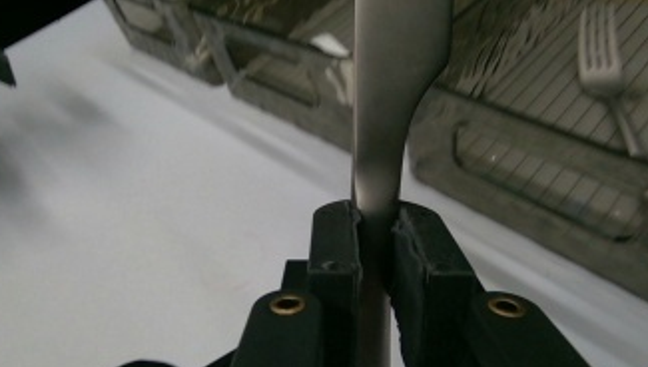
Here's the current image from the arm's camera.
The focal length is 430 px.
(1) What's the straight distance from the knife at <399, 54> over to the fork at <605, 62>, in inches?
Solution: 10.5
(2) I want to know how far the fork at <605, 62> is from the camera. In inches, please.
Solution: 11.2
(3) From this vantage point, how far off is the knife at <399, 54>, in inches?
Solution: 3.4
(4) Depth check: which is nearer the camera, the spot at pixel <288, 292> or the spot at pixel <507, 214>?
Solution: spot at pixel <288, 292>
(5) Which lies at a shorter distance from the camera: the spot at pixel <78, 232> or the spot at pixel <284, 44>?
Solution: spot at pixel <284, 44>
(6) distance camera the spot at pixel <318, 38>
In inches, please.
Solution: 14.1
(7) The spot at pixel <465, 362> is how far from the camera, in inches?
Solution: 2.6
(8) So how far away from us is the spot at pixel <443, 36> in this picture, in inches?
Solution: 3.4
